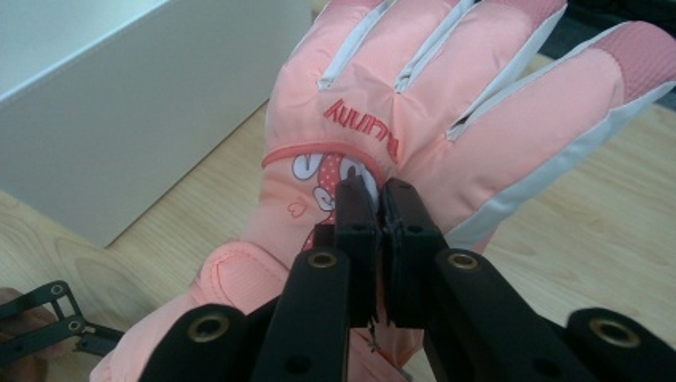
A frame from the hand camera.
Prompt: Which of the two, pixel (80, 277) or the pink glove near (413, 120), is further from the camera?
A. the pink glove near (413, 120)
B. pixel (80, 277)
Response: B. pixel (80, 277)

